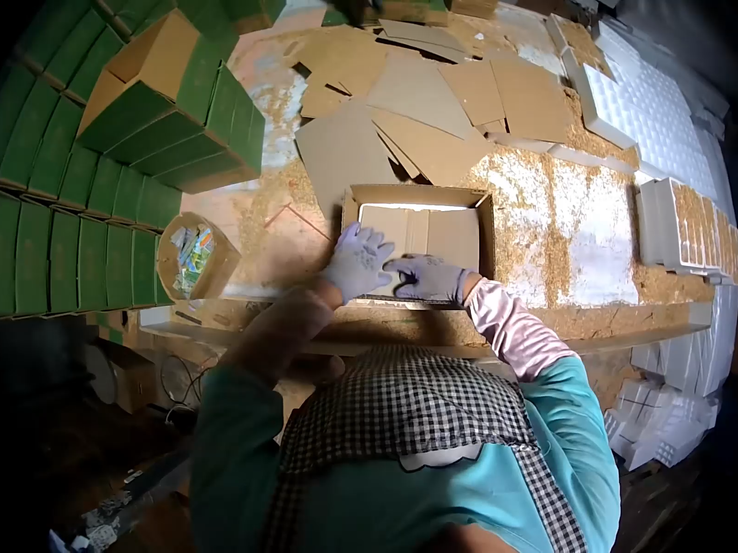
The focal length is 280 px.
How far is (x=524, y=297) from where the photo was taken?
1.986ft

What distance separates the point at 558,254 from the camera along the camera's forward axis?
59.8 cm

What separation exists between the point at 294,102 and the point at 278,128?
0.09m

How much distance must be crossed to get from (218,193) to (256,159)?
15.5cm

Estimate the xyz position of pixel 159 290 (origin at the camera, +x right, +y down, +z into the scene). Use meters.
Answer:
(-0.571, 0.039, 0.616)

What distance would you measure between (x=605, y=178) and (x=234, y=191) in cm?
108.7

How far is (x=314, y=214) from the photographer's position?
65.5 cm

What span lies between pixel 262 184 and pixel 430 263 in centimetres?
49.1

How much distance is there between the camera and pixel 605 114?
18.08 inches

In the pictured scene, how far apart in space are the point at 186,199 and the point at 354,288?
650mm

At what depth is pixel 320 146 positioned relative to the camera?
60.3 cm

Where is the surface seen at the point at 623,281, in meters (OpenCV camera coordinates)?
(0.749, 0.019, 0.583)

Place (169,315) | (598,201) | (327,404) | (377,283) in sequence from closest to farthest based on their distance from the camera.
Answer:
(327,404) → (377,283) → (598,201) → (169,315)

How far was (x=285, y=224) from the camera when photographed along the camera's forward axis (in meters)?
0.66

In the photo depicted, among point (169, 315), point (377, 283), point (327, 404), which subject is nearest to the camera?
point (327, 404)

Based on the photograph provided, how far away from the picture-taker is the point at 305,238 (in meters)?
0.65

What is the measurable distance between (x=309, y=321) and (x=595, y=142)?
842 millimetres

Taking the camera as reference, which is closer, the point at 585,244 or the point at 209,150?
the point at 209,150

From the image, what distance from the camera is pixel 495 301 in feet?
1.19

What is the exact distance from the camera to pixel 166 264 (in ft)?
1.90

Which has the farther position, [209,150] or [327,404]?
[209,150]

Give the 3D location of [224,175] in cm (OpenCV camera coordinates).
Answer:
(-37.2, -25.4, 62.4)

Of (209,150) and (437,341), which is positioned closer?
(209,150)
